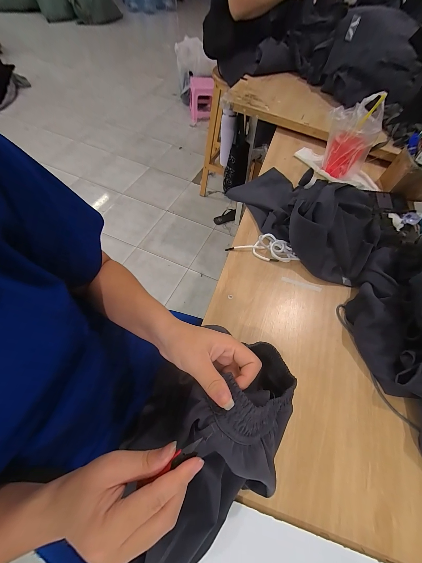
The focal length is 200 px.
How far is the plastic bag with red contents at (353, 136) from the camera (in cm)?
61.9
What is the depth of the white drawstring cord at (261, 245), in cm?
52.0
